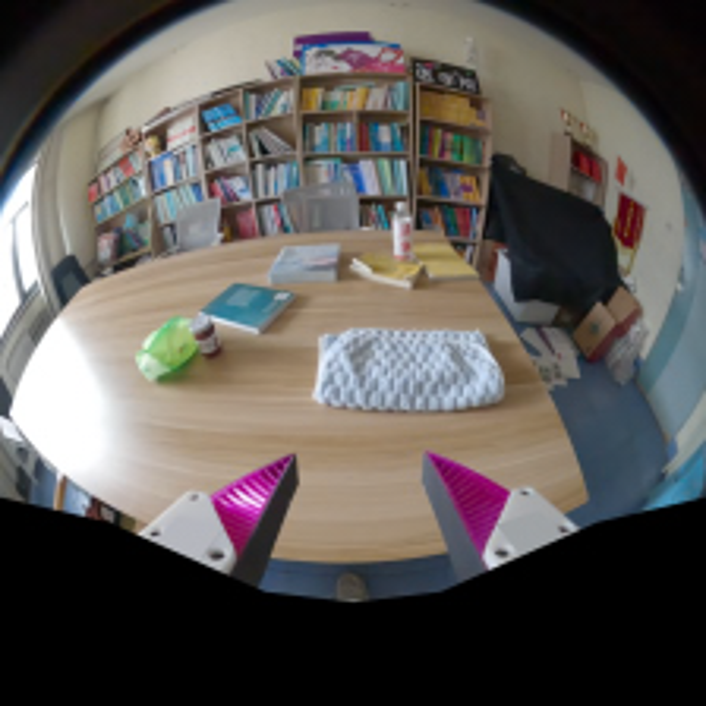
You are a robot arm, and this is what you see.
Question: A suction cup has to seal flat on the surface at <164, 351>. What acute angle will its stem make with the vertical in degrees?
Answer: 50°

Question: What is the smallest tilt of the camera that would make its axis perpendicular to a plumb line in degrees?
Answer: 43°

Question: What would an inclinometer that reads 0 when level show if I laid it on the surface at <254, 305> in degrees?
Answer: 2°

